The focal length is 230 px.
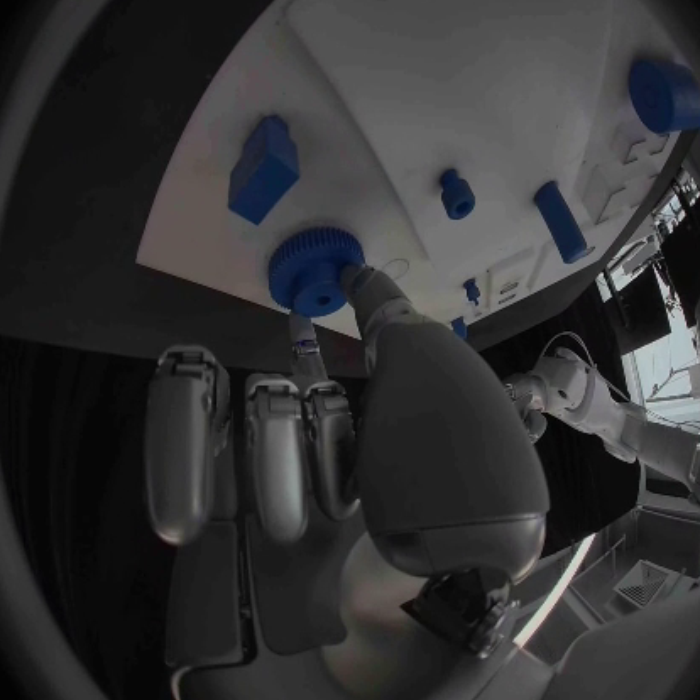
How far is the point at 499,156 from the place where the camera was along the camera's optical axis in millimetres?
72

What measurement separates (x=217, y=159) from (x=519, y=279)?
0.28 meters

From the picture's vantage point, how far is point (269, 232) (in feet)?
0.34

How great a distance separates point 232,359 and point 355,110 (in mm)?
237

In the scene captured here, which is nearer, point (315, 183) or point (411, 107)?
point (411, 107)

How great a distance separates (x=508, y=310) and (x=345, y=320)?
316 millimetres

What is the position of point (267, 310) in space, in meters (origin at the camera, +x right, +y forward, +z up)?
(-0.066, 0.175, 0.026)

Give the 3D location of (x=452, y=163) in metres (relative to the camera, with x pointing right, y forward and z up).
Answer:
(0.041, 0.075, 0.062)

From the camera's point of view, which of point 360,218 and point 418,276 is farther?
point 418,276

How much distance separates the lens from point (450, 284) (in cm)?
20.5

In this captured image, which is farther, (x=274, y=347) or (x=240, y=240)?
(x=274, y=347)

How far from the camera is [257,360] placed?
0.26 metres

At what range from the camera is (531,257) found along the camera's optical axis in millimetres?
171

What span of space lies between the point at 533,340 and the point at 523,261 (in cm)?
126.2

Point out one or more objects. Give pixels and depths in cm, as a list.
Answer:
- blue block [264,169]: 5.3 cm
- gear [315,269]: 11.4 cm

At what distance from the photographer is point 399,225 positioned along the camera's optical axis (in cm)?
12.3

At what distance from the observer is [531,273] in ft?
0.70

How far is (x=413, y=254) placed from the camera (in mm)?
150
